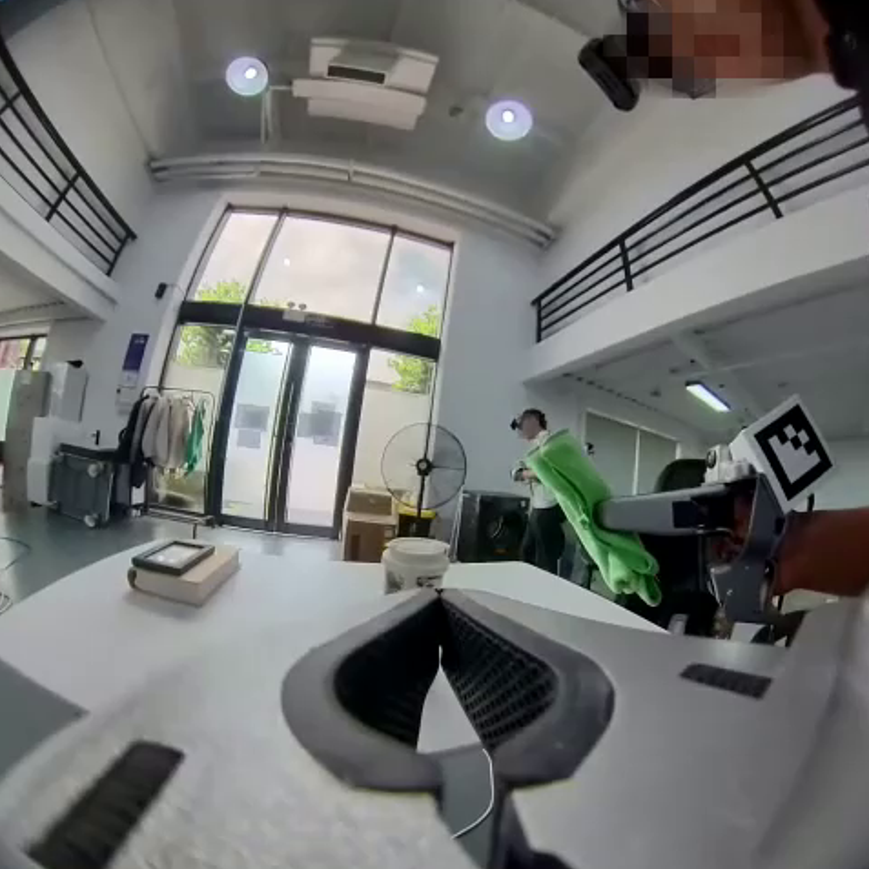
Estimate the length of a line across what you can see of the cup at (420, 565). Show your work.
Physical size: about 8.3 cm
Opposite edges: (383, 565), (449, 565)
Size in the image = 449 - 383 = 66 px
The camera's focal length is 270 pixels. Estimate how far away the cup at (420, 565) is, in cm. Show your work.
Depth = focal length * physical size / size in the image = 270 * 8.3 / 66 = 34.0 cm
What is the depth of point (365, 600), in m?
0.542
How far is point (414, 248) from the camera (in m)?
3.491
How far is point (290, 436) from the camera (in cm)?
305.1
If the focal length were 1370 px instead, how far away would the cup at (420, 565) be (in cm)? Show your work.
Depth = focal length * physical size / size in the image = 1370 * 8.3 / 66 = 172.3 cm
